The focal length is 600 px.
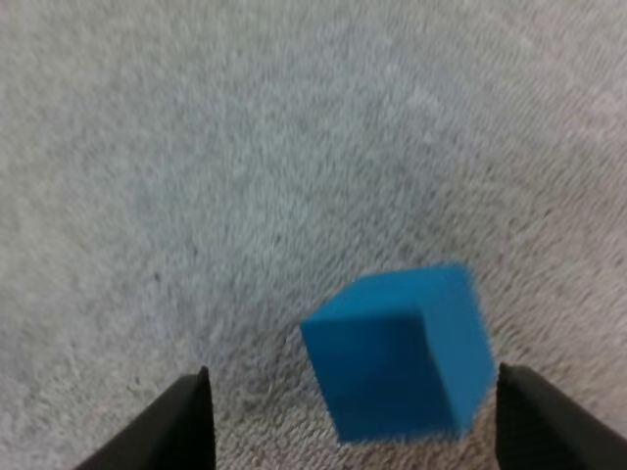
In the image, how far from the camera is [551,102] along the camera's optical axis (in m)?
0.233

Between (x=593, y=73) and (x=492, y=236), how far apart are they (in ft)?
0.261

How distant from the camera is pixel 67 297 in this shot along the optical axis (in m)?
0.208

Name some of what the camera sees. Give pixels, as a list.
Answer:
- blue cube [402,352]

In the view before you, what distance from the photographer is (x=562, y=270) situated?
8.67 inches

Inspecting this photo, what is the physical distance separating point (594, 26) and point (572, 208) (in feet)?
0.252

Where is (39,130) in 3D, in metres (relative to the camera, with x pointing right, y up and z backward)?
(-0.102, 0.041, -0.219)

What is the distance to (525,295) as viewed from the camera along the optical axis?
218 millimetres

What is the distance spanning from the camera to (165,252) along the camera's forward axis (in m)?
0.213

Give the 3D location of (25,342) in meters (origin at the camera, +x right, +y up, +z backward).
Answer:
(-0.100, -0.033, -0.204)

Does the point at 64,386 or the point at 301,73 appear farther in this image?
the point at 301,73

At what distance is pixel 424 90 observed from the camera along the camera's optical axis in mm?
231

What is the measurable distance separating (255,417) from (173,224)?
2.90 inches

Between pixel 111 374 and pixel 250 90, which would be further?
pixel 250 90

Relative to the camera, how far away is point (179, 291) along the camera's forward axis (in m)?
0.210

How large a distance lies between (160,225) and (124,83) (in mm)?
56

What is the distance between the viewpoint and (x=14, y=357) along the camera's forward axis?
0.665ft
